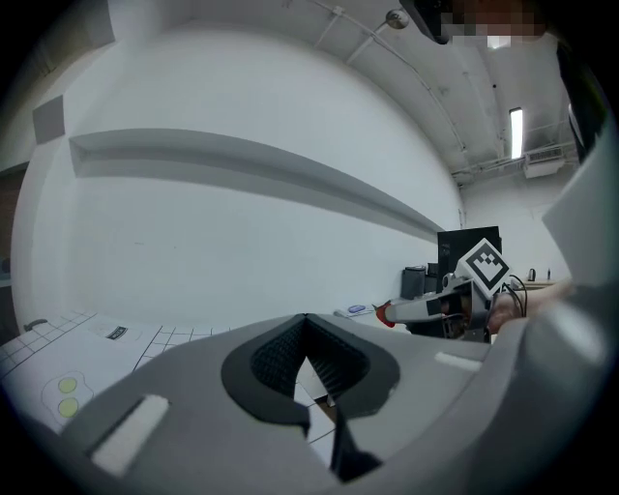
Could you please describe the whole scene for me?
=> This is a wide, fisheye view of a white-walled room, with a gripper's dark jaws in the foreground above a white surface marked with grid lines. On the right, a second device carries a black-and-white square marker, with a hand near it and black objects behind it. A lit ceiling light and exposed pipes are visible overhead.
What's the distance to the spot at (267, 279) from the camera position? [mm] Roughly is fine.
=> 639 millimetres.
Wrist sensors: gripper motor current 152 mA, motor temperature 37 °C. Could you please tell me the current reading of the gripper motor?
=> The gripper motor current is 152 mA.
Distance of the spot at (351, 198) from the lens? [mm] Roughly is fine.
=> 904 millimetres.
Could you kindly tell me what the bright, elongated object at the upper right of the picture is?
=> It is a lit ceiling light.
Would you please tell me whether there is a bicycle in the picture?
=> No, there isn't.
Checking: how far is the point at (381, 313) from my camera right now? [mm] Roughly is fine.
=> 198 millimetres.
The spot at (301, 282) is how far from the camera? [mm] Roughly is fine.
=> 714 millimetres.
